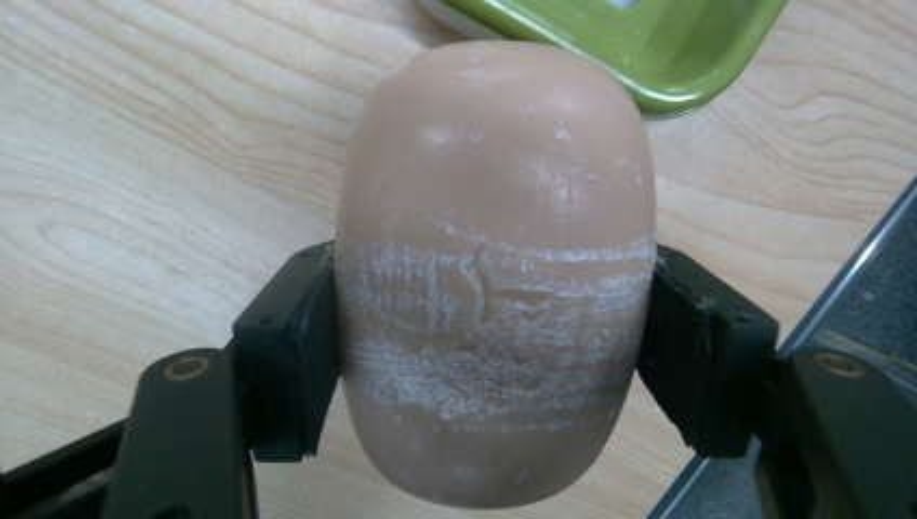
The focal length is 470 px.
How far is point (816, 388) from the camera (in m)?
0.061
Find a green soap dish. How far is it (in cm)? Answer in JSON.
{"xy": [675, 46], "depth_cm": 13.2}
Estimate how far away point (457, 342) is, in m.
0.074
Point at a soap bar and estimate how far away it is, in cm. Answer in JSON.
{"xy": [494, 245], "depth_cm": 7.0}
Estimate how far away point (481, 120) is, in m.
0.069
